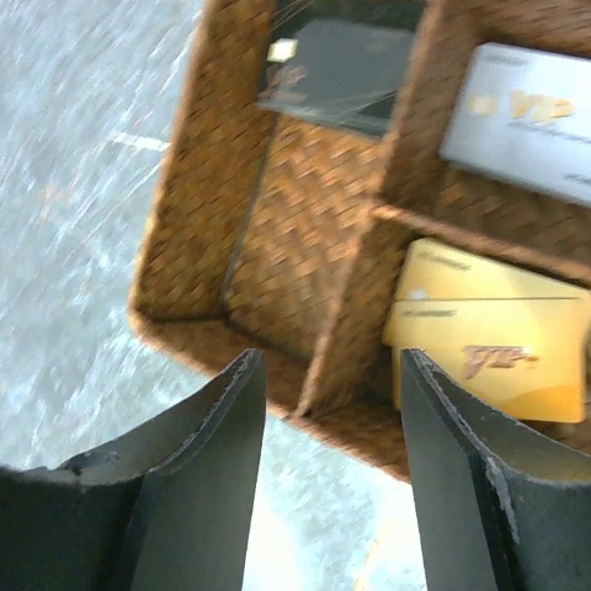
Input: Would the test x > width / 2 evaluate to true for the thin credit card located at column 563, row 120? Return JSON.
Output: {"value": "yes"}
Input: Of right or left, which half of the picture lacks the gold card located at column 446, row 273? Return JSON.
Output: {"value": "left"}
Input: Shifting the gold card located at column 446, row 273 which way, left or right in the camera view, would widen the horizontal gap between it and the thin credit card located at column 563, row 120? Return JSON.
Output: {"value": "left"}
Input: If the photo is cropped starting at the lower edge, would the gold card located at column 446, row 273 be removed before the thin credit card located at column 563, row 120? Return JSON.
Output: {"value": "yes"}
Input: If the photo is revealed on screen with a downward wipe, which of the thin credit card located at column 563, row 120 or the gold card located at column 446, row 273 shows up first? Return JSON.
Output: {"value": "the thin credit card"}
